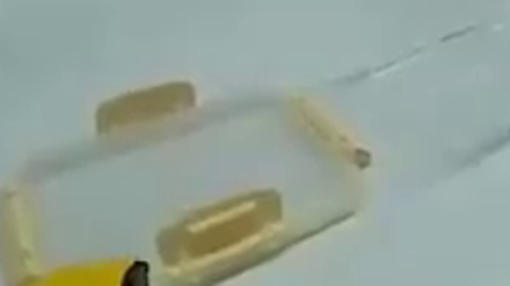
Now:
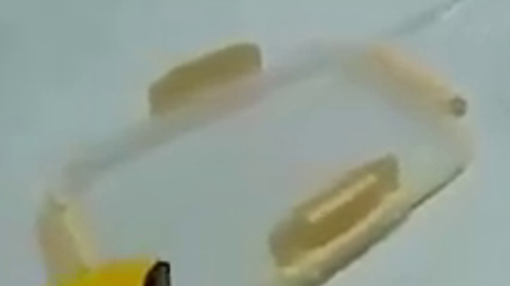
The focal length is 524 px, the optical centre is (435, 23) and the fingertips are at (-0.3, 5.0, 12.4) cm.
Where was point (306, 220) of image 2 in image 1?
[187, 230]
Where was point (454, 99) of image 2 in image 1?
[358, 151]
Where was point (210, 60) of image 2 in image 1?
[151, 92]
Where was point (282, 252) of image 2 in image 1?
[168, 253]
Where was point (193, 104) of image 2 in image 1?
[134, 127]
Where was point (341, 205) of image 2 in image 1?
[219, 223]
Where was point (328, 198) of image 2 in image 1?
[210, 214]
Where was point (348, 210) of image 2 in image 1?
[227, 229]
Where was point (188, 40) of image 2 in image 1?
[146, 74]
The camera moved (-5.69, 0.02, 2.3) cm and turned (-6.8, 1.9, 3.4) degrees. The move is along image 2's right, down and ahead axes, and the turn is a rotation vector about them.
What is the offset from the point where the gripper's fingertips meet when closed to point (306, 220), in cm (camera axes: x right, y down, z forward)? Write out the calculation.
Match in image 1: (187, 230)
Lens distortion: too large to triangulate
Depth by eye ≈ 16.3 cm
Right of the camera ≈ -4.3 cm
Down from the camera ≈ 6.6 cm
From the fingertips = (right, down, depth) − fingertips = (-4.3, 6.6, 16.3) − (-0.3, 5.0, 12.4) = (-4.0, 1.6, 3.9) cm
Between the fingers? no
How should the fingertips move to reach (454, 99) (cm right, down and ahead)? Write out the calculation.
Match in image 1: (358, 151)
Lens distortion: small
Corrected for the turn = (358, 151) rotated by (6.8, -1.9, -3.4) degrees = (348, 92)
Parallax in x = 348 − 454 = -106 px
Pixels from centre = 348 − 435 = -87 px
Depth = (focal length × move right − pixels from centre × move ahead) ÷ parallax = (524 × (-5.69) − (-87) × 2.3) ÷ (-106) = (-2981.56 − (-200.1)) ÷ (-106) = -2781.46 ÷ (-106) = 26.2 cm
Right of the camera = (x − centre x) × depth ÷ focal length = (454 − 435) × 26.2 ÷ 524 = 1.0 cm
Down from the camera = (y − centre y) × depth ÷ focal length = (99 − 23) × 26.2 ÷ 524 = 3.8 cm
From the fingertips = (right, down, depth) − fingertips = (1.0, 3.8, 26.2) − (-0.3, 5.0, 12.4) = (1.3, -1.2, 13.8) cm
Between the fingers? no
